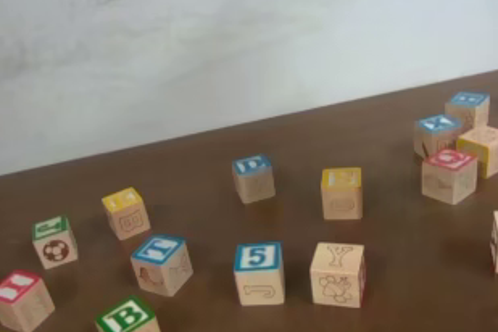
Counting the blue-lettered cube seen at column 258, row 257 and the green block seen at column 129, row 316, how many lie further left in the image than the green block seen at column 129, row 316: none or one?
None.
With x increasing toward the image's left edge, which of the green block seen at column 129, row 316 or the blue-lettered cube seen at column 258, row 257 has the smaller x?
The blue-lettered cube.
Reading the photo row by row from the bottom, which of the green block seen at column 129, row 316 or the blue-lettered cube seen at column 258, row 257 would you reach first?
The green block.
